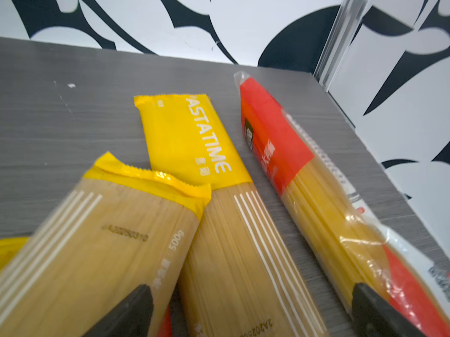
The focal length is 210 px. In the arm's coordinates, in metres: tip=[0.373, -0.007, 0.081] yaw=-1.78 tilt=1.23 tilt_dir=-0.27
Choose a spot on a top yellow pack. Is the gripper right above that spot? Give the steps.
Top yellow pack: at (191, 148)
Spot straight below the gripper: (237, 318)
Gap right in the image ≈ -0.051 m
Gap up in the image ≈ 0.131 m
Image right, in the arm's axes = (cos(yaw), sin(yaw)) = (cos(-1.78), sin(-1.78)) = (-0.208, -0.978)
Image up, in the arm's axes = (-sin(yaw), cos(yaw)) = (0.978, -0.208)
Move = gap right · image right + gap up · image up = -0.051 · (-0.208, -0.978) + 0.131 · (0.978, -0.208) = (0.139, 0.023) m
Target = tip + move = (0.373, -0.007) + (0.139, 0.023) = (0.512, 0.016) m
Length of the move = √(0.139² + 0.023²) = 0.141 m
Lined up (within 0.02 m)? 0.141 ≥ 0.02, so no
